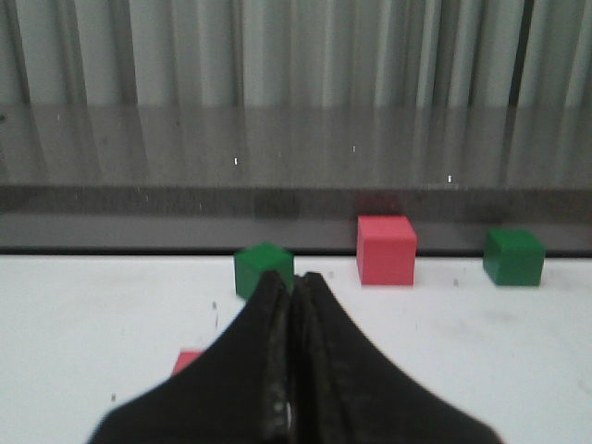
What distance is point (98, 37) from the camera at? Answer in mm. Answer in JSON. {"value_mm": 1127}
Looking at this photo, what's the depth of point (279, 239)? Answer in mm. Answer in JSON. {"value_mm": 595}
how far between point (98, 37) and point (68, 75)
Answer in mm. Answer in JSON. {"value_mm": 147}
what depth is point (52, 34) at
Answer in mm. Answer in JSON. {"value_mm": 1143}
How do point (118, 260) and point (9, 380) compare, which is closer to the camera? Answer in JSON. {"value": "point (9, 380)"}
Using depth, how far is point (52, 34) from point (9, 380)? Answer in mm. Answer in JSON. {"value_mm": 1012}
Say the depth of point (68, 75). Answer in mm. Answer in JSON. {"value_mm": 1195}
